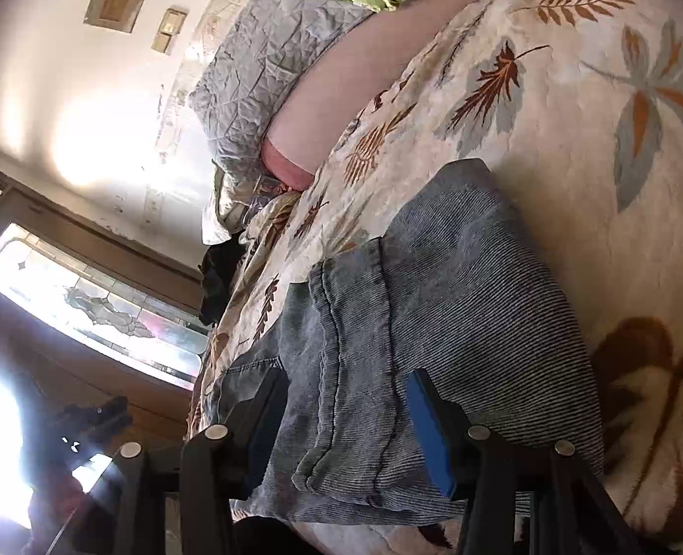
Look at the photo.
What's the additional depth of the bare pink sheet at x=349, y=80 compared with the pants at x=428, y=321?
~40.8 cm.
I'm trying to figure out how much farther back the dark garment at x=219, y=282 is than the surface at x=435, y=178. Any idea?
~76.4 cm.
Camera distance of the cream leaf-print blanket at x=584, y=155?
~10.8 cm.
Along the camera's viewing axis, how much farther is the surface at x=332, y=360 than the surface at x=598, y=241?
~11.0 cm.
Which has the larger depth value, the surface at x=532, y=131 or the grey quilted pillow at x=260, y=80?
The grey quilted pillow at x=260, y=80.
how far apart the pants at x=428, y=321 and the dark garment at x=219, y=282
~90.9 cm.
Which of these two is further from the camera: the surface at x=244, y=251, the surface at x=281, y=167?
The surface at x=244, y=251.
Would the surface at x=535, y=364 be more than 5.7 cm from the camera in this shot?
Yes.
